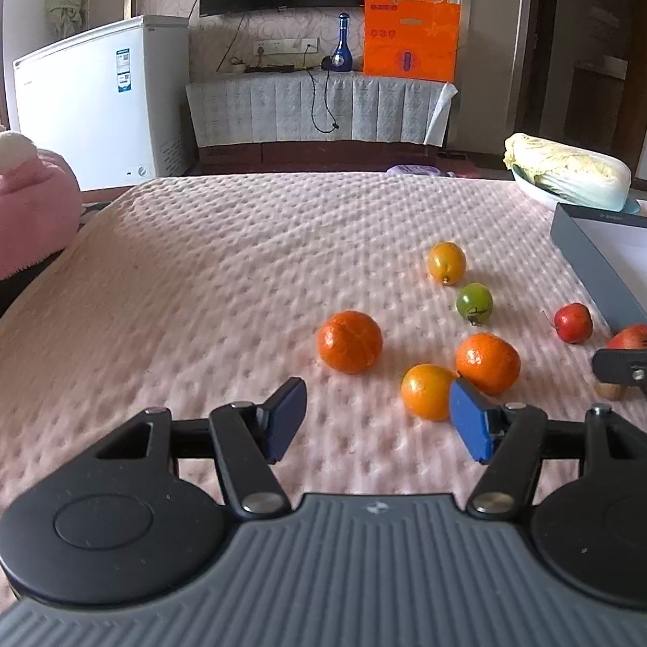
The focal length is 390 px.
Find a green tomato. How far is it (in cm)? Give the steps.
Position in the image: (474, 303)
Opposite edges: (461, 289), (489, 317)
Span in pixels = √((489 - 461)² + (317 - 289)²) = 40 px
Actual span ≈ 2.9 cm
Distance from the camera = focal length · actual span / span in pixels = 390 · 2.9 / 40 = 28.3 cm
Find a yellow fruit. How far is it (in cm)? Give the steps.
Position in the image: (425, 391)
Opposite edges: (421, 418), (431, 364)
Span in pixels = √((431 - 421)² + (418 - 364)²) = 55 px
Actual span ≈ 3.1 cm
Distance from the camera = focal length · actual span / span in pixels = 390 · 3.1 / 55 = 22.0 cm
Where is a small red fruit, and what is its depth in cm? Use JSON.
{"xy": [573, 320], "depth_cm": 26.1}
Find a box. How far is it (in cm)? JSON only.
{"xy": [639, 270], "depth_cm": 36.7}
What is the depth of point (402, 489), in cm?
17.9
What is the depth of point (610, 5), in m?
2.333
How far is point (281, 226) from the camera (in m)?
0.395
